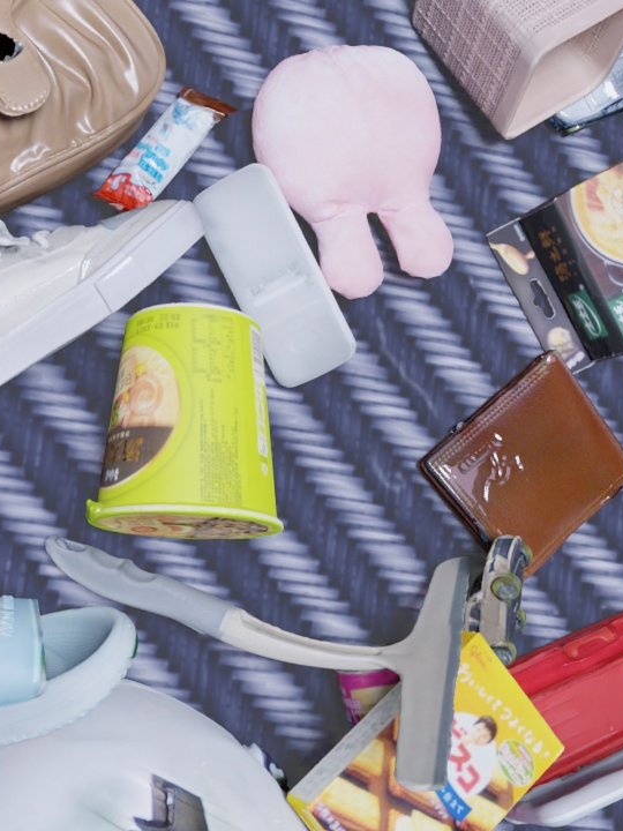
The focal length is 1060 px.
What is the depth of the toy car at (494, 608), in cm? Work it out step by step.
Endpoints: (520, 537), (494, 653)
Real size: about 7.3 cm
Apparent size = sqrt((520 - 494)^2 + (653 - 537)^2) = 119 px
Depth = focal length * real size / apparent size = 1060 * 7.3 / 119 = 65.0 cm
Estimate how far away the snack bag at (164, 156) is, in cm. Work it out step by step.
Endpoints: (212, 97), (113, 206)
Real size: about 9.1 cm
Apparent size = sqrt((212 - 113)^2 + (206 - 97)^2) = 147 px
Depth = focal length * real size / apparent size = 1060 * 9.1 / 147 = 65.6 cm
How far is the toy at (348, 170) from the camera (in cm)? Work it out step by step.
Endpoints: (348, 45), (348, 298)
Real size: about 16.0 cm
Apparent size = 298 - 45 = 253 px
Depth = focal length * real size / apparent size = 1060 * 16.0 / 253 = 67.0 cm
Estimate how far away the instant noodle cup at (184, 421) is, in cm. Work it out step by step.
Endpoints: (184, 303), (184, 540)
Real size: about 13.7 cm
Apparent size = 540 - 303 = 237 px
Depth = focal length * real size / apparent size = 1060 * 13.7 / 237 = 61.3 cm
